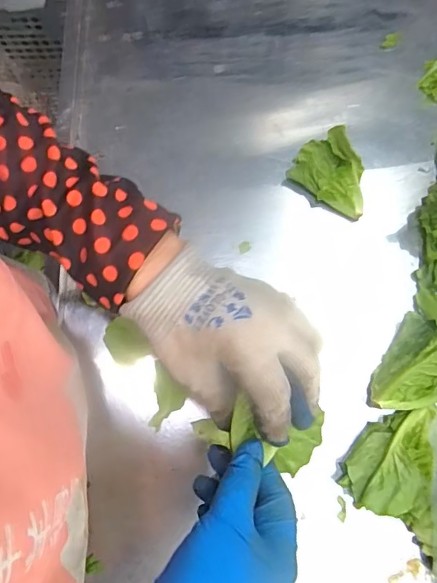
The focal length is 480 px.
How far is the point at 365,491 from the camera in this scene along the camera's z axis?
17.04 inches

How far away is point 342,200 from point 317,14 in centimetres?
25.4

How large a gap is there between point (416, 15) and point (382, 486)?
53.6cm

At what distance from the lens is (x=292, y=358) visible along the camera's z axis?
0.29 meters

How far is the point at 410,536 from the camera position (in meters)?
0.46

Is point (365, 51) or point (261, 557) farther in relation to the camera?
point (365, 51)

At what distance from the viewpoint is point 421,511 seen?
42.5 cm

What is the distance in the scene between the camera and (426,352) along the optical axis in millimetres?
438

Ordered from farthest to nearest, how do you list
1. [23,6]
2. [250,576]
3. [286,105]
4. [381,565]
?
[23,6] → [286,105] → [381,565] → [250,576]

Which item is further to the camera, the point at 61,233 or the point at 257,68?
the point at 257,68

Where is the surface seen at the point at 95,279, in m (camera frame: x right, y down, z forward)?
(-0.076, -0.008, 0.298)

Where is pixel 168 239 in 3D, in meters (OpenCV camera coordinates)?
(-0.032, -0.033, 0.306)

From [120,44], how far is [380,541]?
612 mm

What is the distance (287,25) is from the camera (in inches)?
22.83

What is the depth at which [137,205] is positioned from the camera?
0.986 feet

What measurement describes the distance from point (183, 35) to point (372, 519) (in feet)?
1.88

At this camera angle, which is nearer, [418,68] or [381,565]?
[381,565]

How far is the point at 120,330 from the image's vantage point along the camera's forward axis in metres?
0.48

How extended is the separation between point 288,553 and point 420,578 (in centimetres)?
23.1

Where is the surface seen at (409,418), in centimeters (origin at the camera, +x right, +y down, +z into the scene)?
(17.6, 11.7, 44.6)

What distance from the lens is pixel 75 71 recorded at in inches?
21.89

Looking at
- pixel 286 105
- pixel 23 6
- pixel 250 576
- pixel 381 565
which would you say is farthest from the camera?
pixel 23 6

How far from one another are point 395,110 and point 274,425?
0.43 meters
